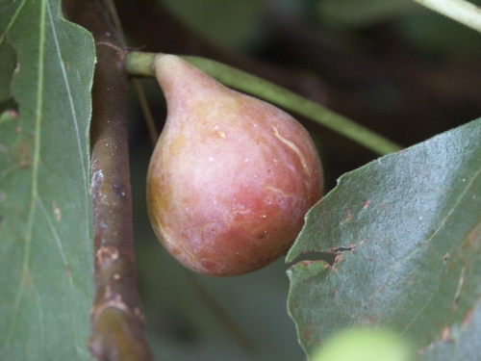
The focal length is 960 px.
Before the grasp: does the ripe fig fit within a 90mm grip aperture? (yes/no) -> yes
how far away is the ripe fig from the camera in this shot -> 217mm
